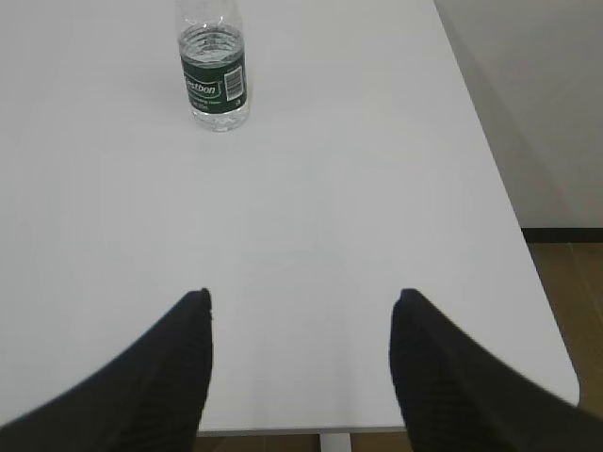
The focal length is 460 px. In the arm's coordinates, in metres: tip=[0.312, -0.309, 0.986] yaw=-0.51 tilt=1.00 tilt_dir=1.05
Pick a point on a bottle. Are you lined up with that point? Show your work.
Bottle: at (214, 69)
Spot straight below the gripper: (285, 426)
Error right in the picture ≈ -0.063 m
Error up in the picture ≈ 0.272 m
Picture right, in the arm's axes = (cos(yaw), sin(yaw)) = (cos(-0.51), sin(-0.51)) = (0.873, -0.488)
Picture up, in the arm's axes = (-sin(yaw), cos(yaw)) = (0.488, 0.873)
Move = error right × picture right + error up × picture up = -0.063 × (0.873, -0.488) + 0.272 × (0.488, 0.873) = (0.078, 0.268) m
New position = tip + move = (0.312, -0.309) + (0.078, 0.268) = (0.390, -0.041) m
Length of the move = √(0.078² + 0.268²) = 0.279 m
Lined up (within 0.02 m)? 0.279 ≥ 0.02, so no
